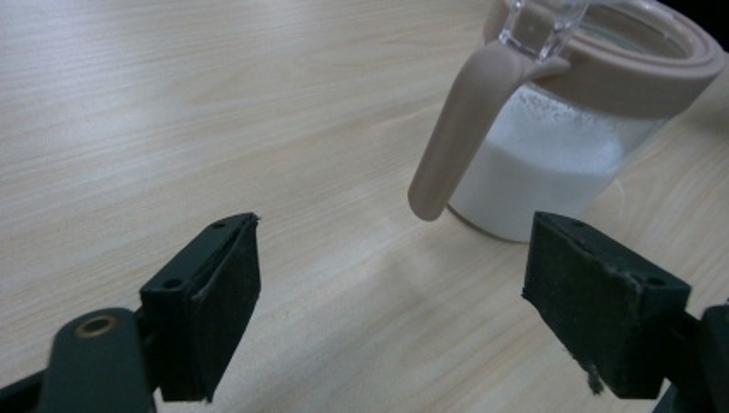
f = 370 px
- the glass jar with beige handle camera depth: 127mm.
